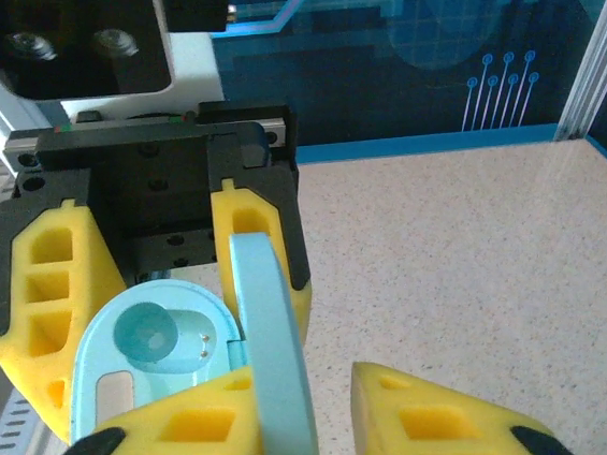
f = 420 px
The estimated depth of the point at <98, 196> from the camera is 5.4 inches.
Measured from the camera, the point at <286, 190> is 5.2 inches away.
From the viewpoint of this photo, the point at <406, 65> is 28.0 inches away.
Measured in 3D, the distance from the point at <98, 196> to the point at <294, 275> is 2.8 inches.
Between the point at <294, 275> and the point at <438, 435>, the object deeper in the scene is the point at <294, 275>.
